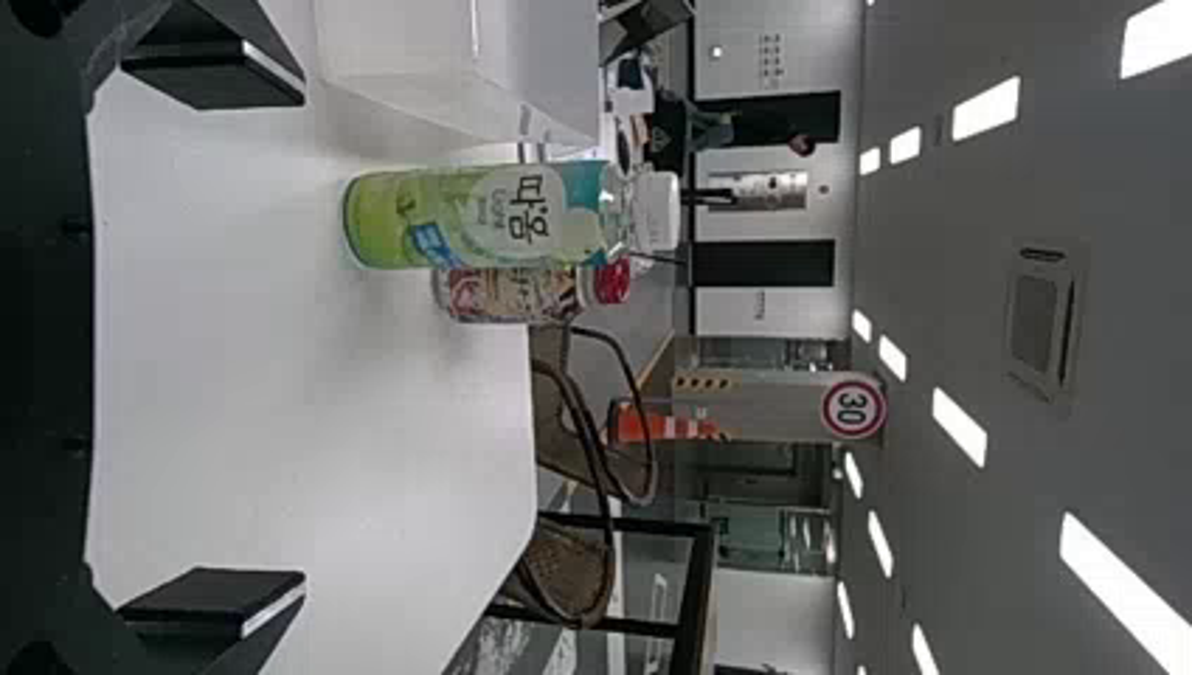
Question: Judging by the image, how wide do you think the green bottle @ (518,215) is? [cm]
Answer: 5.2

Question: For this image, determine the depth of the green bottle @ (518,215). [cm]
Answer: 31.3

